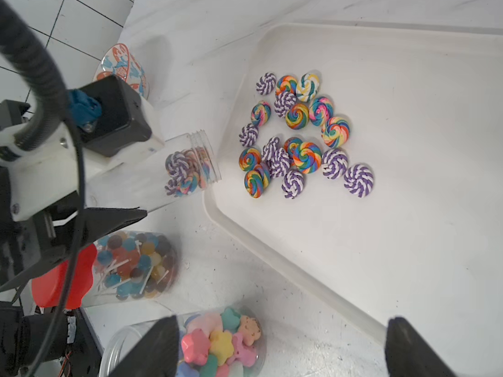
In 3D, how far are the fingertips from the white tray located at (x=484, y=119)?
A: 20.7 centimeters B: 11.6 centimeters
A: 20.7 centimeters
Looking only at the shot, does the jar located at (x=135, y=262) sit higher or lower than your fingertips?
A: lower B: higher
B: higher
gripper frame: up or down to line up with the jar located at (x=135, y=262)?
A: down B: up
A: down
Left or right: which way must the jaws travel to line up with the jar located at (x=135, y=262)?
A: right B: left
B: left
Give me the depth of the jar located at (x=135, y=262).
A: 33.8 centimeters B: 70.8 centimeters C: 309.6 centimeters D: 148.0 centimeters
A: 33.8 centimeters
